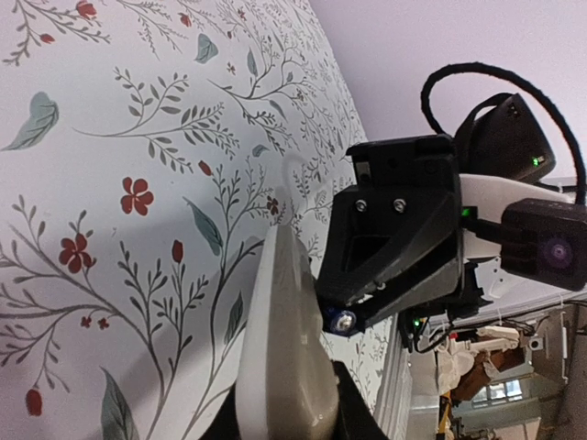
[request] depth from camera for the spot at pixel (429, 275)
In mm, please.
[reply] Somewhere near 134mm.
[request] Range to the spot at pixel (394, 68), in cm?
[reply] The spot at pixel (394, 68) sits about 57cm away.
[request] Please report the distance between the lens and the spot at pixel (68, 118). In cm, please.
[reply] It's roughly 9cm from the lens.
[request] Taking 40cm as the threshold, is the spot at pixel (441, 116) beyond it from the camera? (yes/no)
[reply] yes
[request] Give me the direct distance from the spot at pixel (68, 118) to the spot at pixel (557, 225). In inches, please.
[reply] 8in
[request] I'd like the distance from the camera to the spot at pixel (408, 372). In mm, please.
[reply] 432mm.
